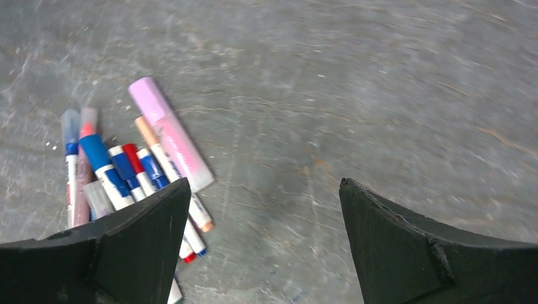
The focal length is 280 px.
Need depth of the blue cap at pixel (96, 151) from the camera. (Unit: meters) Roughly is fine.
about 0.23 meters
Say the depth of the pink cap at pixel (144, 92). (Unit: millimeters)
about 247 millimeters
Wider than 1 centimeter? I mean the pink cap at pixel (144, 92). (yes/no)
yes
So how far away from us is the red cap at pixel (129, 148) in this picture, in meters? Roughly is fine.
about 0.25 meters
